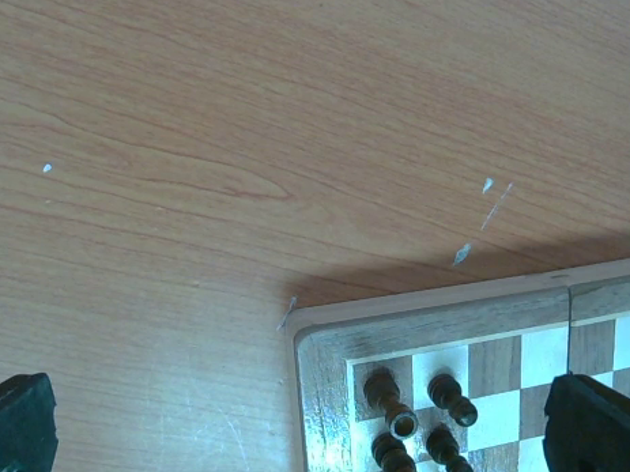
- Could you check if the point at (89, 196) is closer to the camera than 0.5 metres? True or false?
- true
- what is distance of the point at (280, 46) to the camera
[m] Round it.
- 0.24 metres
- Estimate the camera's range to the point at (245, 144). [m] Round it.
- 0.24 metres
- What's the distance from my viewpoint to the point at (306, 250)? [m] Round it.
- 0.26 metres
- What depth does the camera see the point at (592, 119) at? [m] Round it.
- 0.28 metres
